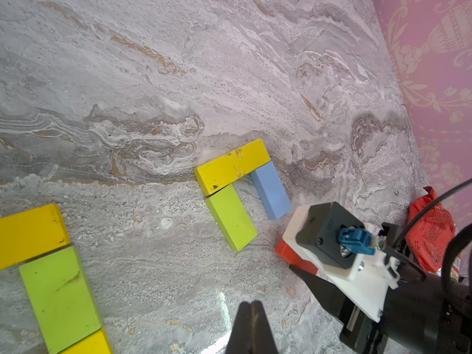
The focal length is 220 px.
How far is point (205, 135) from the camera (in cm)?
24.6
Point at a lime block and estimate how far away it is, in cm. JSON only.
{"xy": [59, 300], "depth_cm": 15.2}
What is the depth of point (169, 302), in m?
0.200
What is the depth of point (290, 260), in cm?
25.2
